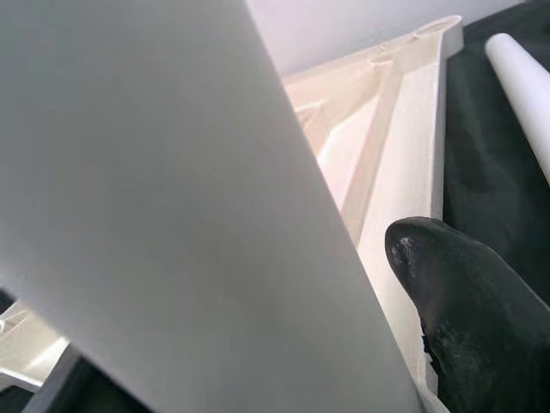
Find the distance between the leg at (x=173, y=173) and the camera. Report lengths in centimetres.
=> 5.8 centimetres or so.
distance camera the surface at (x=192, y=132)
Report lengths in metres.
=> Close to 0.060 metres.
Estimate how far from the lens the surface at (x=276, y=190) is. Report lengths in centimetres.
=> The camera is 6.9 centimetres from the surface at (x=276, y=190).
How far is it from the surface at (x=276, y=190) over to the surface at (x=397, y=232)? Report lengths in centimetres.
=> I'd say 3.8 centimetres.
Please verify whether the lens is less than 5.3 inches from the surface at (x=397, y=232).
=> yes
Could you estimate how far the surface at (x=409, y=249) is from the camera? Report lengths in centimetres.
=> Roughly 8.2 centimetres from the viewpoint.
